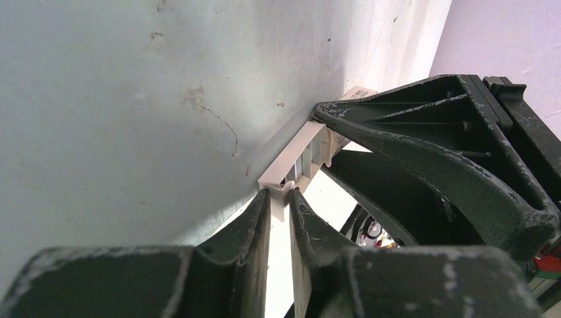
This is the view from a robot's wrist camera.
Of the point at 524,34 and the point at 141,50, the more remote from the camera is the point at 524,34.
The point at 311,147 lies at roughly 17 centimetres from the camera.
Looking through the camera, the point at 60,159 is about 7 centimetres away.
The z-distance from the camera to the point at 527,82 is 56 centimetres.
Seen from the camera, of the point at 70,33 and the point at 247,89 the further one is the point at 247,89.
